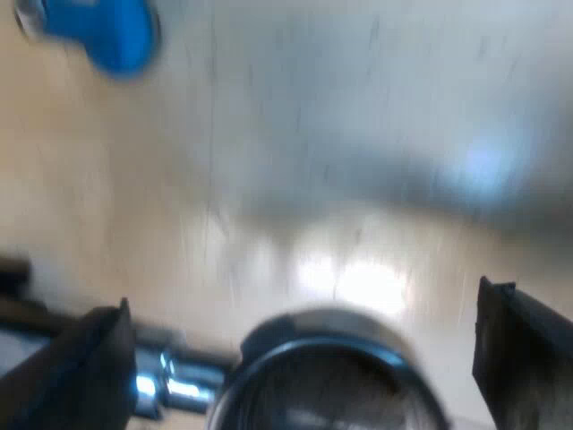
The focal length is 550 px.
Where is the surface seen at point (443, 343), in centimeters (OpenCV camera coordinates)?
(7.6, 6.1, 28.1)

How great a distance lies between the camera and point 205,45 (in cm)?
31.0

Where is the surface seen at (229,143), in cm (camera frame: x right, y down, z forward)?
(-3.7, -4.7, 31.5)

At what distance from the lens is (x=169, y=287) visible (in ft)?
1.133

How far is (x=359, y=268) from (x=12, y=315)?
166 mm

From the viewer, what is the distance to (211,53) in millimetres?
309

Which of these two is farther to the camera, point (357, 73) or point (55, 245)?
point (55, 245)

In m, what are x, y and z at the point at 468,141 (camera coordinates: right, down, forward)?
(0.083, -0.040, 0.262)

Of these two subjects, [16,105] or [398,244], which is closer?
[398,244]

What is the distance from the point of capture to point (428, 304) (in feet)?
0.924

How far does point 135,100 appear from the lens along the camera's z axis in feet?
1.101

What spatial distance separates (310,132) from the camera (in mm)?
294

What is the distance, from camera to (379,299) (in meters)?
0.292

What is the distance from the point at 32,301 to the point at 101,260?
0.074m

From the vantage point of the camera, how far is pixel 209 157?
32.1cm

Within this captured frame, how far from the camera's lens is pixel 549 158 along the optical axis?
0.250 metres

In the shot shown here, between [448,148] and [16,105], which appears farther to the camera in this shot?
[16,105]

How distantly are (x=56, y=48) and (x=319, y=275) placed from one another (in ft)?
0.734

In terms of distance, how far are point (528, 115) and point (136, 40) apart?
21.5 centimetres

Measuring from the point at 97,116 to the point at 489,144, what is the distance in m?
0.237

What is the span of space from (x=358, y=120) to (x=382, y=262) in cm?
7.5
